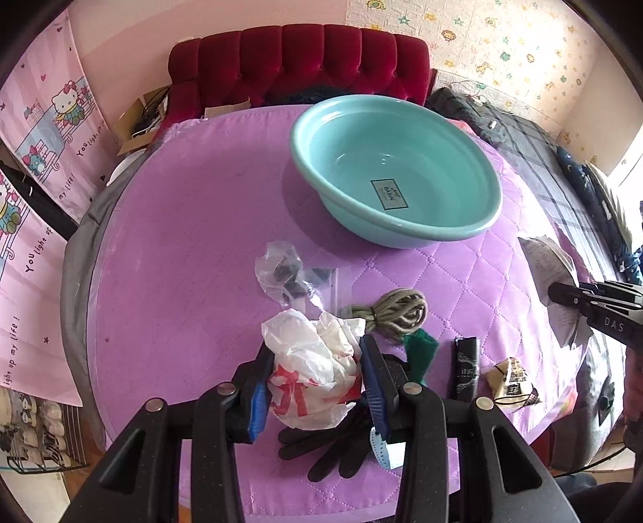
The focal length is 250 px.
What's the depth of the black glove at (322, 447) in this frame?
around 20.5 cm
What's the depth of the point at (121, 243) in this frame?
around 27.7 cm
What's the depth of the crumpled bag at (313, 377) in this frame?
around 8.7 cm
What's the depth of the point at (146, 445) in this frame?
around 4.5 cm
